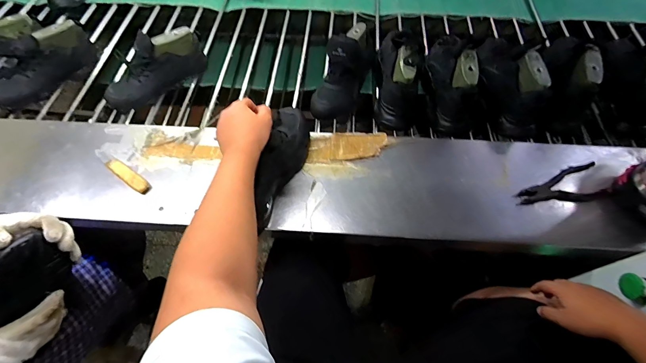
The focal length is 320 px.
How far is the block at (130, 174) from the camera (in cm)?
66.4
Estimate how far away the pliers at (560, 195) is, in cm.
64.3
